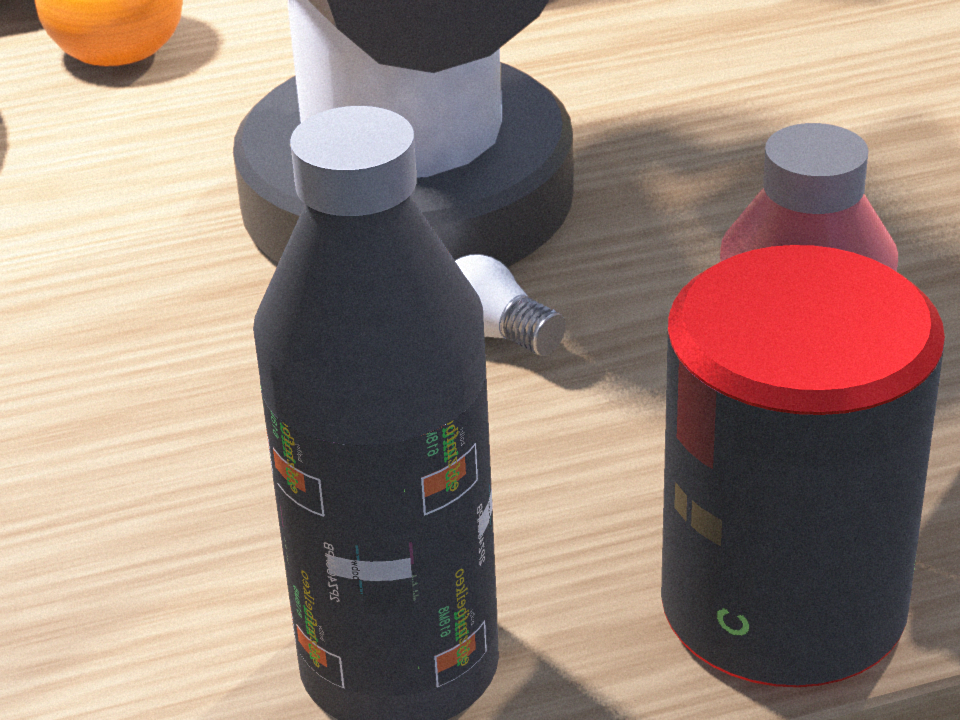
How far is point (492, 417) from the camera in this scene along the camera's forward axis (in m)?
0.672

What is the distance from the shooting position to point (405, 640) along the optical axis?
53.9 cm

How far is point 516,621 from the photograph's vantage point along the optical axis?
0.594 meters

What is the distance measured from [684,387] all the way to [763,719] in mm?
105

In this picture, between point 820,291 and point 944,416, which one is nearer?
point 820,291

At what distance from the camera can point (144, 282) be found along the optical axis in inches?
29.31

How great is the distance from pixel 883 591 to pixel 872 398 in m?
0.074

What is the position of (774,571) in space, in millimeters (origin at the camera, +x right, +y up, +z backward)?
(81, -58, -537)

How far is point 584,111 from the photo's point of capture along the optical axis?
2.733 feet

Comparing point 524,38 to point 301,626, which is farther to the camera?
point 524,38

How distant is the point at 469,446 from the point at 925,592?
0.169 m

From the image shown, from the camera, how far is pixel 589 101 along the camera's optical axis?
0.839 metres

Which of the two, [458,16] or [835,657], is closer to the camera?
[835,657]

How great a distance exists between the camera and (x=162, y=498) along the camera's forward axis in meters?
0.645

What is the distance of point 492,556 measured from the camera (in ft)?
1.813

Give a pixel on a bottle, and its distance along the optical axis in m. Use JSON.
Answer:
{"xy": [378, 434], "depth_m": 0.494}

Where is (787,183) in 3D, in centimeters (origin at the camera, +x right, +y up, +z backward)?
(9.0, 5.1, -57.1)

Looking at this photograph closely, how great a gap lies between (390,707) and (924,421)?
0.554ft
